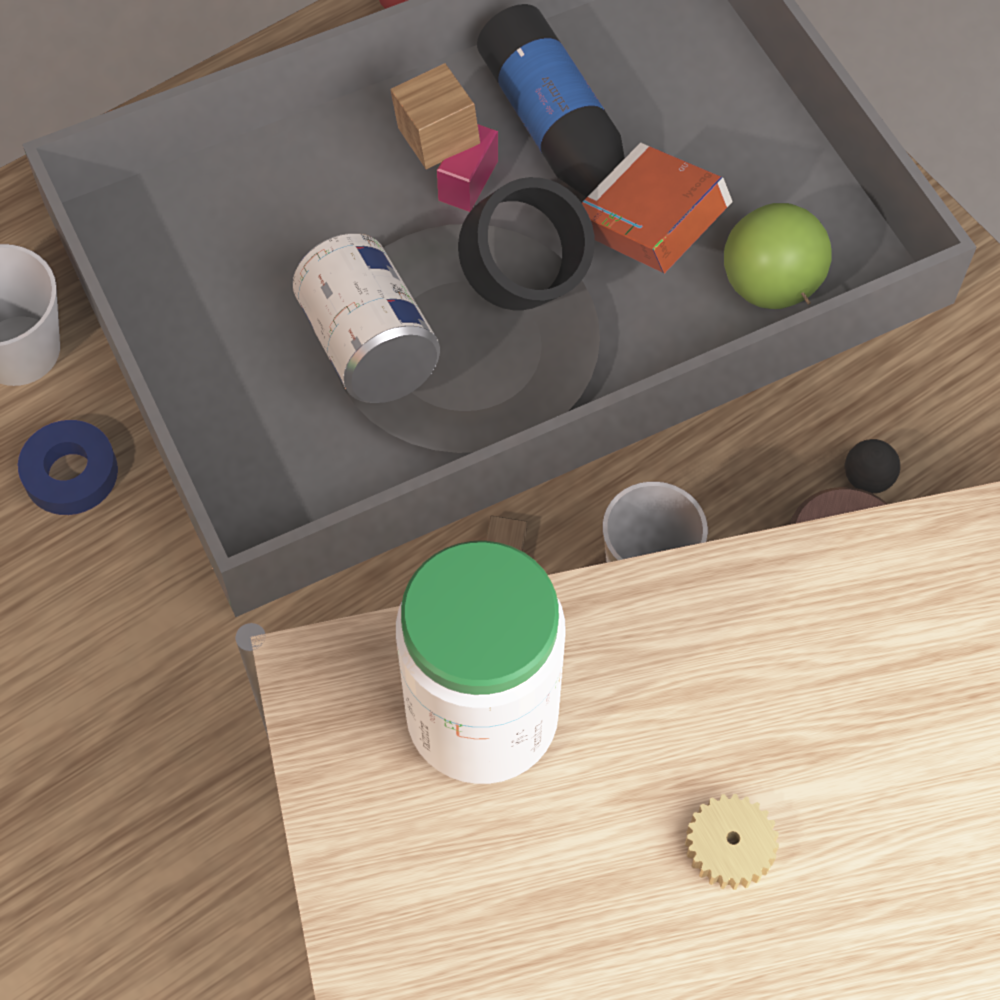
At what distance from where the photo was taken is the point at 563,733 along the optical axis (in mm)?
923

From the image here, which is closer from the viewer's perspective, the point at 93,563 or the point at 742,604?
the point at 742,604

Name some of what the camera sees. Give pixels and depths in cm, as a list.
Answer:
- jar (481,660): 79.9 cm

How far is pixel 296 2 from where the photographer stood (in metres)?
2.593

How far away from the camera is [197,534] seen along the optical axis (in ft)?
4.320

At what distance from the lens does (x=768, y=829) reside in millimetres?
887

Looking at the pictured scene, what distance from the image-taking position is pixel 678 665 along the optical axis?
0.940m

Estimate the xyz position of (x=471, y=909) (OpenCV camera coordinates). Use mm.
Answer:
(-14, 198, 882)

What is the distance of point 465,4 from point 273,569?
516 millimetres

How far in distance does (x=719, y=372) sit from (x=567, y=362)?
11.9cm

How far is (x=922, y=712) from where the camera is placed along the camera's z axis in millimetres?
928

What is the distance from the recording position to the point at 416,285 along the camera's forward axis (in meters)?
1.408

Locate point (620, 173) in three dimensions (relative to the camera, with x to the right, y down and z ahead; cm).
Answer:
(9.1, -24.7, 138.2)

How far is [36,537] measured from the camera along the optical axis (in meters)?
1.321

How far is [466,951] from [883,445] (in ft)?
1.923

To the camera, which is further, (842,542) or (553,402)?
(553,402)

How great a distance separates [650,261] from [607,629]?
467 mm

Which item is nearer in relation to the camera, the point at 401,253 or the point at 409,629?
the point at 409,629
